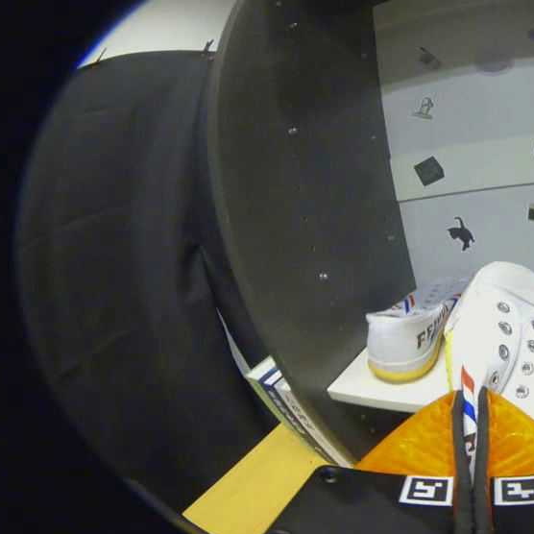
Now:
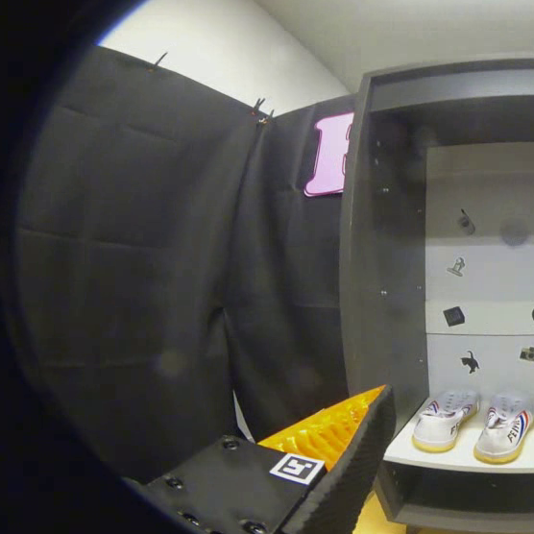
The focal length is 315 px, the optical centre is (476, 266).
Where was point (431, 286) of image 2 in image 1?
[395, 139]
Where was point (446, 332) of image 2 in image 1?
[422, 196]
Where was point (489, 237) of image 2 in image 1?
[460, 68]
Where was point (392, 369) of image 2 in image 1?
[325, 245]
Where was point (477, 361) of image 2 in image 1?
[471, 231]
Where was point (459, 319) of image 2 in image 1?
[436, 173]
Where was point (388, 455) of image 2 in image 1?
[335, 381]
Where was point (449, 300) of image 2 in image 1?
[419, 151]
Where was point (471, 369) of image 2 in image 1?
[464, 244]
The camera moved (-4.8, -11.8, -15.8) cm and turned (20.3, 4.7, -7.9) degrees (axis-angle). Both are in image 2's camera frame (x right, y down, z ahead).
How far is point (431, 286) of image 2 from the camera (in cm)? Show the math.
Same point in image 1: (395, 139)
Lens distortion: too large to triangulate
Depth ≈ 62.3 cm
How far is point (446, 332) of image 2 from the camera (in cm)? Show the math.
Same point in image 1: (422, 196)
Lens distortion: too large to triangulate
Depth ≈ 60.7 cm
